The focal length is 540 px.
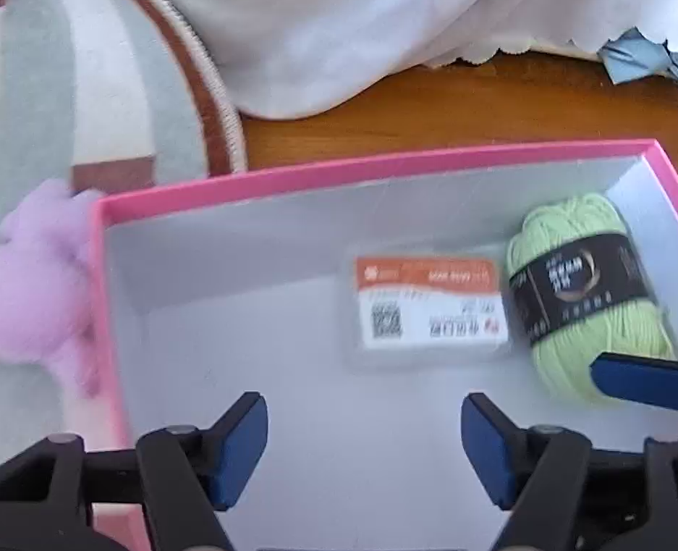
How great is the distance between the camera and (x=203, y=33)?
0.297 metres

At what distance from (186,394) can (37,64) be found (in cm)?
24.6

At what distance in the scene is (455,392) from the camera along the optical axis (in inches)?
11.33

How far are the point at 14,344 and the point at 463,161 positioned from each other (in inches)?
9.00

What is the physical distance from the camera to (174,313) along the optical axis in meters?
0.276

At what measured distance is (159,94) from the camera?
1.004 ft

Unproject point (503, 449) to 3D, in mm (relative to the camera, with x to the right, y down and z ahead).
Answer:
(34, 36, 104)

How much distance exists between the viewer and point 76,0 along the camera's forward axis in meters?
0.288

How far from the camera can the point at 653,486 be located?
71 millimetres

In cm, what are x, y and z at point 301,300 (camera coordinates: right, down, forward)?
(-2.0, 1.3, 29.4)

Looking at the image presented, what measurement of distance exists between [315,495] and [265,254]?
0.121 m

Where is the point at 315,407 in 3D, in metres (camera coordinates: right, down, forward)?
(-0.012, 0.067, 0.271)

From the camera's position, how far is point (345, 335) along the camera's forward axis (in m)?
0.290

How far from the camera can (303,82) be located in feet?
1.100

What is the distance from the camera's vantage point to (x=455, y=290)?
0.278 meters

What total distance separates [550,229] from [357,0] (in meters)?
0.169

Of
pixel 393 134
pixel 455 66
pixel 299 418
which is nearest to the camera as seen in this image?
pixel 299 418

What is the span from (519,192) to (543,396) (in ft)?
0.389

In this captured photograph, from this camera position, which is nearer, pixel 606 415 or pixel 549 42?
pixel 606 415

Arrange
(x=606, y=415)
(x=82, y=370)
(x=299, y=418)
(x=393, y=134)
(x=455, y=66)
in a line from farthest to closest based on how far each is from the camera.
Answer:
(x=455, y=66) → (x=393, y=134) → (x=606, y=415) → (x=299, y=418) → (x=82, y=370)

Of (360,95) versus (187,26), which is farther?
(360,95)

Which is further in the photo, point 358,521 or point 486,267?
point 486,267

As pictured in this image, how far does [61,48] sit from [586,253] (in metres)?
0.352
